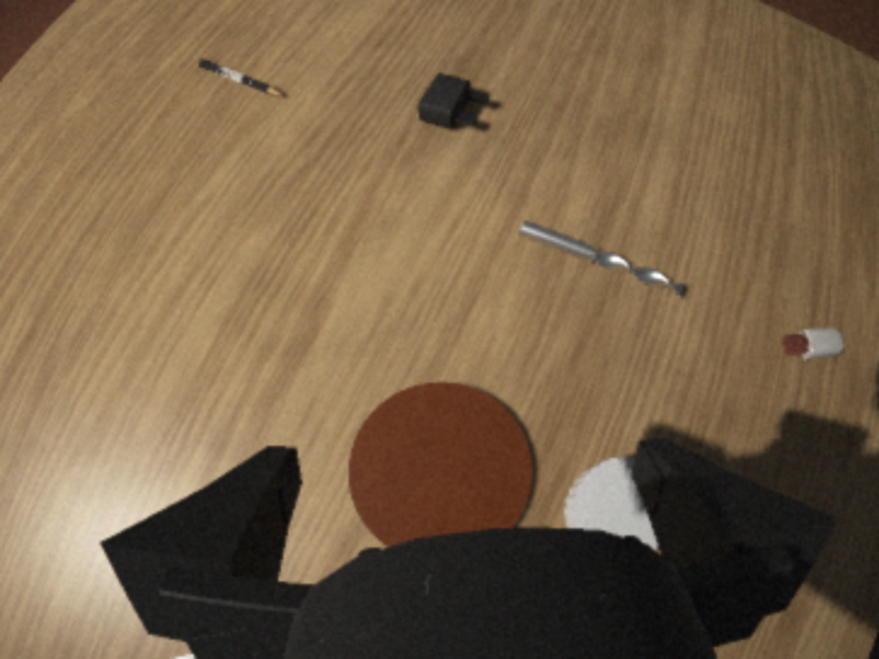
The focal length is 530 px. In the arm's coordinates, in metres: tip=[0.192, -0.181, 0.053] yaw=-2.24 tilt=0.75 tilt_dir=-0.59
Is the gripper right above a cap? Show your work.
Cap: pixel (609, 502)
Where the gripper would land if it went straight down: (469, 491)
Gap right in the picture ≈ 0.067 m
Gap up in the picture ≈ -0.011 m
Picture right, in the arm's axes = (cos(yaw), sin(yaw)) = (cos(-2.24), sin(-2.24)) = (-0.620, -0.784)
Picture up, in the arm's axes = (-sin(yaw), cos(yaw)) = (0.784, -0.620)
Move = gap right × picture right + gap up × picture up = 0.067 × (-0.620, -0.784) + (-0.011) × (0.784, -0.620) = (-0.050, -0.046) m
Goal = tip + move = (0.192, -0.181) + (-0.050, -0.046) = (0.142, -0.227) m
Length of the move = √((-0.050)² + (-0.046)²) = 0.068 m
Lined up (within 0.02 m)? 0.068 ≥ 0.02, so no
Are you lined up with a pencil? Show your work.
Pencil: pixel (238, 78)
Where the gripper would land if it went straight down: (469, 491)
Gap right in the picture ≈ -0.171 m
Gap up in the picture ≈ 0.300 m
Picture right, in the arm's axes = (cos(yaw), sin(yaw)) = (cos(-2.24), sin(-2.24)) = (-0.620, -0.784)
Picture up, in the arm's axes = (-sin(yaw), cos(yaw)) = (0.784, -0.620)
Move = gap right × picture right + gap up × picture up = -0.171 × (-0.620, -0.784) + 0.300 × (0.784, -0.620) = (0.341, -0.052) m
Goal = tip + move = (0.192, -0.181) + (0.341, -0.052) = (0.533, -0.233) m
Length of the move = √(0.341² + (-0.052)²) = 0.345 m
Lined up (within 0.02 m)? 0.345 ≥ 0.02, so no
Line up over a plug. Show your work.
Plug: pixel (814, 342)
Where the gripper would land if it went straight down: (469, 491)
Gap right in the picture ≈ 0.212 m
Gap up in the picture ≈ 0.066 m
Picture right, in the arm's axes = (cos(yaw), sin(yaw)) = (cos(-2.24), sin(-2.24)) = (-0.620, -0.784)
Picture up, in the arm's axes = (-sin(yaw), cos(yaw)) = (0.784, -0.620)
Move = gap right × picture right + gap up × picture up = 0.212 × (-0.620, -0.784) + 0.066 × (0.784, -0.620) = (-0.080, -0.207) m
Goal = tip + move = (0.192, -0.181) + (-0.080, -0.207) = (0.112, -0.388) m
Length of the move = √((-0.080)² + (-0.207)²) = 0.222 m
Lined up before the move (within 0.02 m)? 0.222 ≥ 0.02, so no
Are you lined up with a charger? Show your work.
Charger: pixel (449, 102)
Where the gripper would land if it went straight down: (469, 491)
Gap right in the picture ≈ -0.004 m
Gap up in the picture ≈ 0.238 m
Picture right, in the arm's axes = (cos(yaw), sin(yaw)) = (cos(-2.24), sin(-2.24)) = (-0.620, -0.784)
Picture up, in the arm's axes = (-sin(yaw), cos(yaw)) = (0.784, -0.620)
Move = gap right × picture right + gap up × picture up = -0.004 × (-0.620, -0.784) + 0.238 × (0.784, -0.620) = (0.189, -0.144) m
Goal = tip + move = (0.192, -0.181) + (0.189, -0.144) = (0.381, -0.325) m
Length of the move = √(0.189² + (-0.144)²) = 0.238 m
Lined up (within 0.02 m)? 0.238 ≥ 0.02, so no
